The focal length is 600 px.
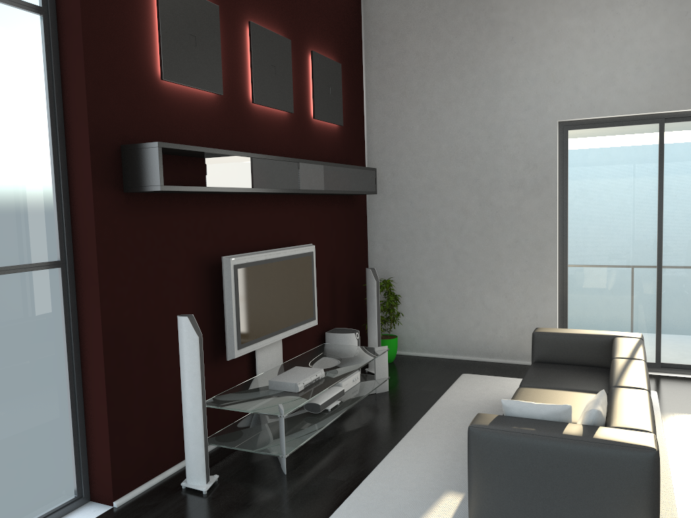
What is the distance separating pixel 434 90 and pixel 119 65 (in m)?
4.08

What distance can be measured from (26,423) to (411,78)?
5.42 m

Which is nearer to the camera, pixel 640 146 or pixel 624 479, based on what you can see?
pixel 624 479

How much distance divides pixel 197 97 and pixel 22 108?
1342 mm

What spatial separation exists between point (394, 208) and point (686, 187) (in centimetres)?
312

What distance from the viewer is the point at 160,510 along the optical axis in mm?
3714

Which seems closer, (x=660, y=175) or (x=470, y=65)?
(x=660, y=175)

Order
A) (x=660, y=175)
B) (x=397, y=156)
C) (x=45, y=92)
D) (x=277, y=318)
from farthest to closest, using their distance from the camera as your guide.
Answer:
(x=397, y=156) > (x=660, y=175) > (x=277, y=318) > (x=45, y=92)

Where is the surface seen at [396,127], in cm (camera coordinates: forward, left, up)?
(720, -61, 159)

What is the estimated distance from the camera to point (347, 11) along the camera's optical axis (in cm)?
688

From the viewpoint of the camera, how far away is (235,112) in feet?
16.2

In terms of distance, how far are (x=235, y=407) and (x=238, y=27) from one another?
306 centimetres

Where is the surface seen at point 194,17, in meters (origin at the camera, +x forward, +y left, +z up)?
(4.36, 1.10, 1.76)

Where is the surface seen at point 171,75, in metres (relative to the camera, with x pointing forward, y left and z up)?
(4.15, 1.21, 1.27)

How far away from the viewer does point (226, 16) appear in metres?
4.80

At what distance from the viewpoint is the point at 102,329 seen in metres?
3.69

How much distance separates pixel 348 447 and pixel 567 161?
3970mm

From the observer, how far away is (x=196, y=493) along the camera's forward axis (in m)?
3.93

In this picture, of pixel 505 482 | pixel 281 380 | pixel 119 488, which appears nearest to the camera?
pixel 505 482

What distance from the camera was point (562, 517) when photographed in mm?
3019

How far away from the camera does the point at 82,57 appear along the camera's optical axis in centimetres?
355

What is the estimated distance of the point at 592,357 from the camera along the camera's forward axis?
5255mm
